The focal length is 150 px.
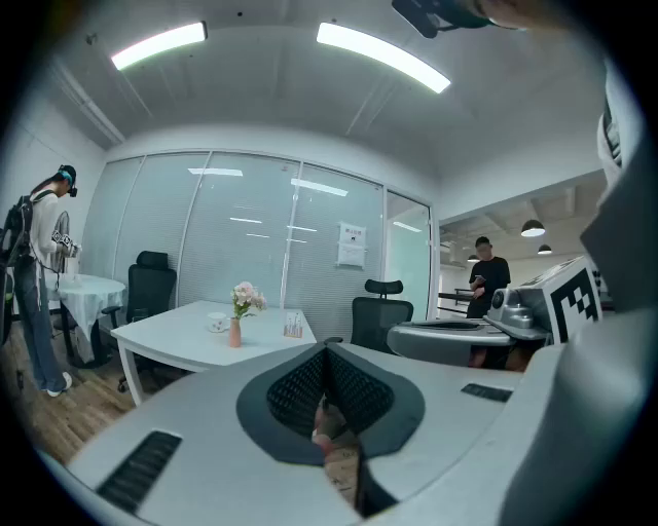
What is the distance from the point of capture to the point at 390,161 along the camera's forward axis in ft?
6.633

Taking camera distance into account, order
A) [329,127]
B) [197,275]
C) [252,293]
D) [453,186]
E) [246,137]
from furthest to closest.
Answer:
1. [453,186]
2. [329,127]
3. [246,137]
4. [197,275]
5. [252,293]

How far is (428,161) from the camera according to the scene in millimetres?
2310

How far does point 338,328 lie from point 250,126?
2709 mm

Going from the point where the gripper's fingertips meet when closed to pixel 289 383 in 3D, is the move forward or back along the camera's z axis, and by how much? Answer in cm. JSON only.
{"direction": "back", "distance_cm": 4.7}

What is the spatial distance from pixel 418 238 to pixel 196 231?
112.77 inches

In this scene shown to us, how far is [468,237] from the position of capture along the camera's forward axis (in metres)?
2.422

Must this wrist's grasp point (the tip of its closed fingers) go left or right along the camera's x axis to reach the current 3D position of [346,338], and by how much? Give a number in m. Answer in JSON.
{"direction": "right", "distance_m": 0.187}

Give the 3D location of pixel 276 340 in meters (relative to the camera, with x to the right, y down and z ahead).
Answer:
(-0.288, 0.417, 0.754)

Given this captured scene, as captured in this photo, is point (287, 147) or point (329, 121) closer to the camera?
point (287, 147)

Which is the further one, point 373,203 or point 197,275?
point 373,203

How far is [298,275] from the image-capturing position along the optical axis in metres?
1.568

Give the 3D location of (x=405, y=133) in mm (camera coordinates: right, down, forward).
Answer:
(1340, -2307, 2114)

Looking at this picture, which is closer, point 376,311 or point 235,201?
point 376,311

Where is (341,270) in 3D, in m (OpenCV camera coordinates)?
(0.131, 0.089, 1.700)

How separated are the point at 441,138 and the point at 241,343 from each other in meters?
3.882

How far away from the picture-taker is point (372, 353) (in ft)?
0.273

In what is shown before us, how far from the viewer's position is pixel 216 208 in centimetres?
135.3

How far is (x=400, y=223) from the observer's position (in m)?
2.078

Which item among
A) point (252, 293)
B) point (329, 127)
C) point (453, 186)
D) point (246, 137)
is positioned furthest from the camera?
point (453, 186)

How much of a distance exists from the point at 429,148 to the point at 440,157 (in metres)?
0.303

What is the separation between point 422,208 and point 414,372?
9.173 ft

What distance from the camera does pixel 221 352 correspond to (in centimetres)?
51.4

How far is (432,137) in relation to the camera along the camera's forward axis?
2107 mm

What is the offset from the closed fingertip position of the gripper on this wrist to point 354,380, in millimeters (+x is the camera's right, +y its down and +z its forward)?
(4, 7, -42)

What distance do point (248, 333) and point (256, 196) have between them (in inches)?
52.91

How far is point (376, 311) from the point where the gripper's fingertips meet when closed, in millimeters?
1325
